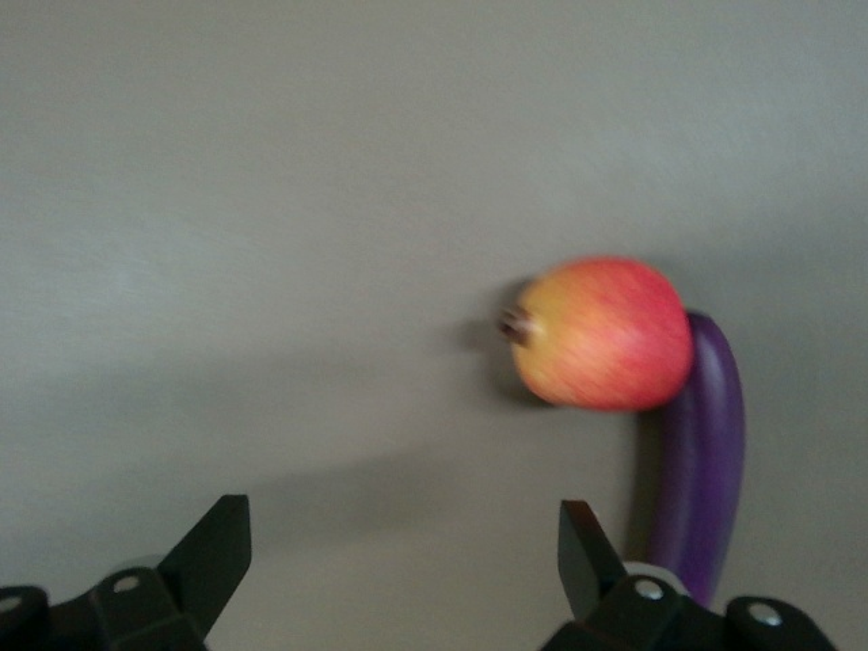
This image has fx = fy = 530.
<question>Does the apple at pixel 604,337 lie on the left-hand or right-hand side of the gripper?</question>
<answer>right</answer>
<question>Is the apple at pixel 604,337 beyond where the jaws end up after a 40 millimeters advance along their pointing direction? (Y/N)</question>
<answer>Y</answer>
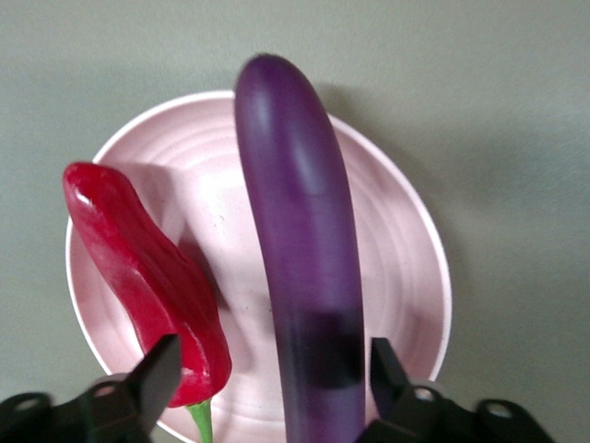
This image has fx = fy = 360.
<question>Does the purple eggplant lie on the left-hand or right-hand side of the gripper?</question>
<answer>right</answer>
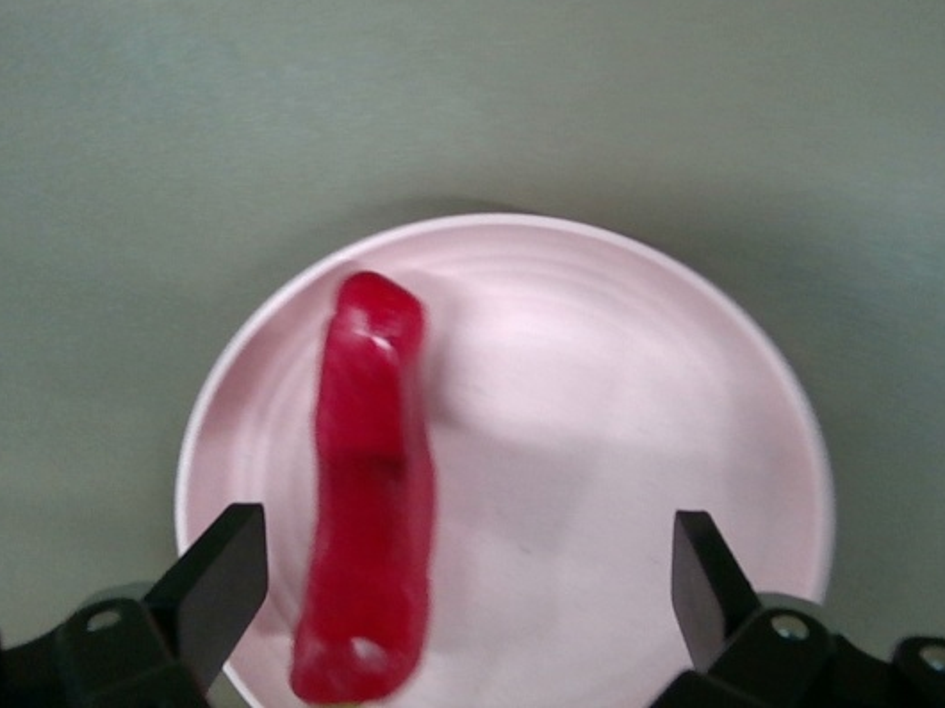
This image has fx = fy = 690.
<question>Does the shiny red chili pepper lie on the left-hand or right-hand side of the gripper?</question>
<answer>left</answer>
